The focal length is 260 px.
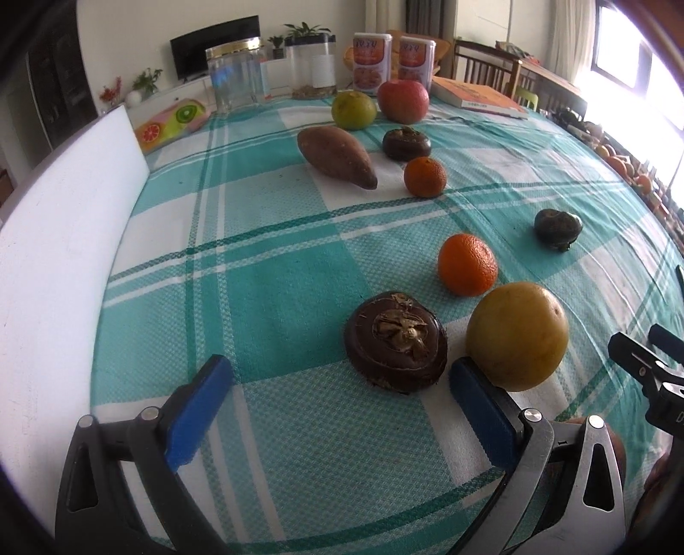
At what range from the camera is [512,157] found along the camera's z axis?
24.4cm

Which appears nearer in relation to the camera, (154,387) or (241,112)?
(154,387)

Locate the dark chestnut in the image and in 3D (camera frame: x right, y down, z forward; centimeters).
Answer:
(395, 341), at (2.2, 2.3, 9.8)

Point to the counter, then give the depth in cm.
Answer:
(273, 273), 14.4 cm

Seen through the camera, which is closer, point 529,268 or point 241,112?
point 529,268

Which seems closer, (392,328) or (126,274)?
(392,328)

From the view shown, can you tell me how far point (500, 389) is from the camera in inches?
3.07

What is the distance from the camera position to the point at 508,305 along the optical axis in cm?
8.5

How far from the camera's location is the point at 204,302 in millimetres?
134

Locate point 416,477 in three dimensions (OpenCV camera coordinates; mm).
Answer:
(32, 80, 83)

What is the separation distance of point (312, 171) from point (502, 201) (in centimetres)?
16.4

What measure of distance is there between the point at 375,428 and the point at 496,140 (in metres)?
0.364

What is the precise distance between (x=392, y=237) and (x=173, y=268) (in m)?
0.143

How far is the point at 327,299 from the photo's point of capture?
13.4 centimetres

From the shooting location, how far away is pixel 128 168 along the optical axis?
18.5 centimetres

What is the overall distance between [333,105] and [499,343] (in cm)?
28.2

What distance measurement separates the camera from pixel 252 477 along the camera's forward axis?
83 millimetres

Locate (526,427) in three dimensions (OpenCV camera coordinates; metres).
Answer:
(0.059, 0.046, 0.058)

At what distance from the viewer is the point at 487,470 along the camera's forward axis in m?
0.079
